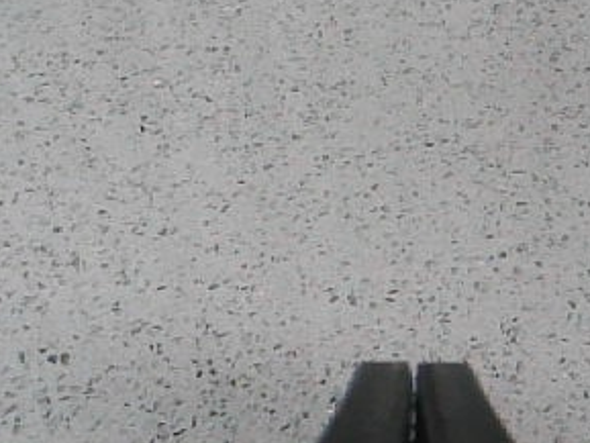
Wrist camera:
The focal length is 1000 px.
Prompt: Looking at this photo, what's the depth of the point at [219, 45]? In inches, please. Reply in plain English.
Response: The depth of the point at [219, 45] is 14.8 inches.

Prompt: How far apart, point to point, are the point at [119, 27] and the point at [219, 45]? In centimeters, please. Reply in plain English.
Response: distance from the point at [119, 27] to the point at [219, 45] is roughly 4.1 centimeters

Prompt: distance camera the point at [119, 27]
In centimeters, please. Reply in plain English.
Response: Seen from the camera, the point at [119, 27] lies at a depth of 38.9 centimeters.

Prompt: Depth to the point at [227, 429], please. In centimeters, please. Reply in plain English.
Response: The z-distance from the camera to the point at [227, 429] is 27.1 centimeters.

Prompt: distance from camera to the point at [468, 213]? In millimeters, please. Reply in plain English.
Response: The point at [468, 213] has a depth from the camera of 311 millimeters.

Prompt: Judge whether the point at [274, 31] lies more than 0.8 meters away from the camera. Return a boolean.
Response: false

